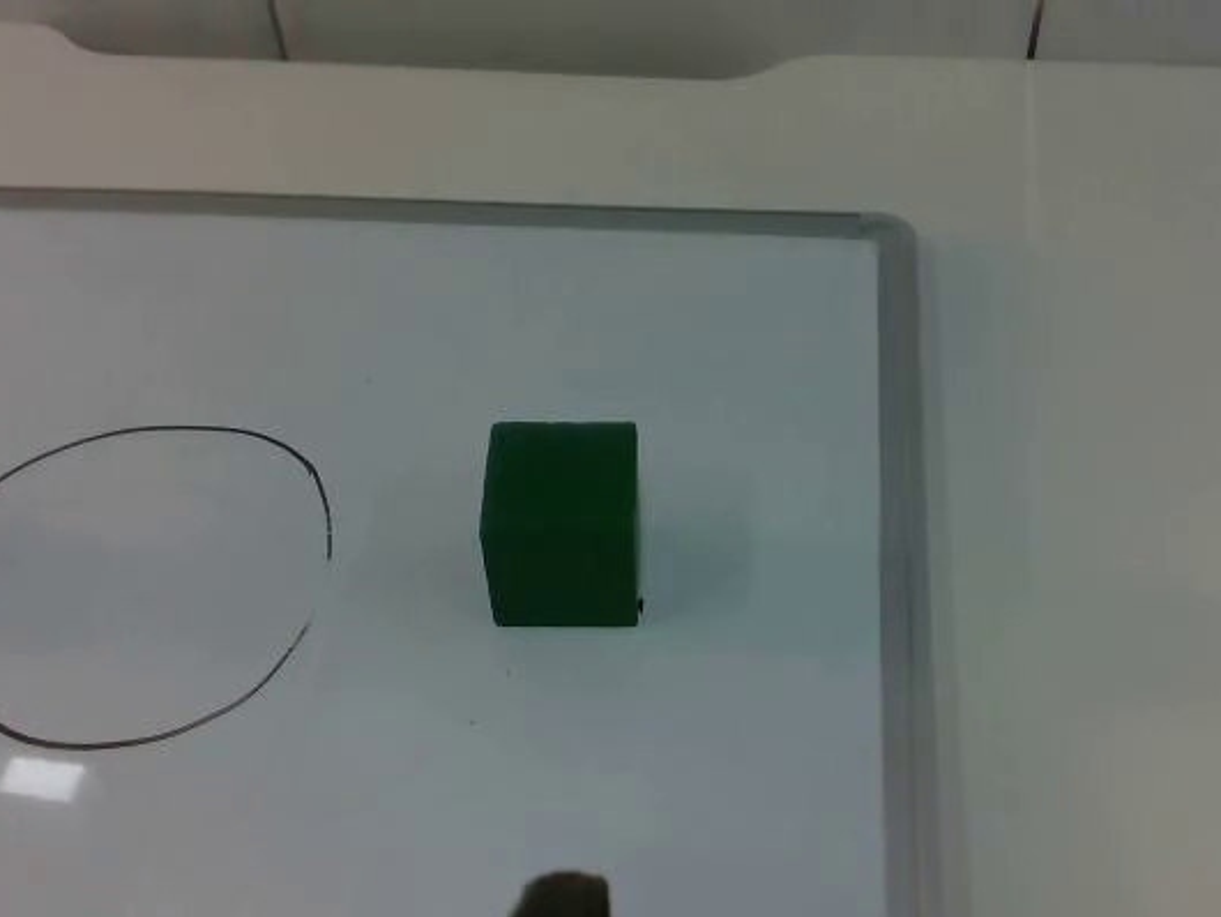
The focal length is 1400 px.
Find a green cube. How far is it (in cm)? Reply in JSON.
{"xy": [560, 521], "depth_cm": 43.2}
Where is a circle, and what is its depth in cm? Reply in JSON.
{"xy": [123, 588], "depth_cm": 48.7}
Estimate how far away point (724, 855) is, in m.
0.414
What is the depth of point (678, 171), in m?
0.642
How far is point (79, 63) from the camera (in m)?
0.721
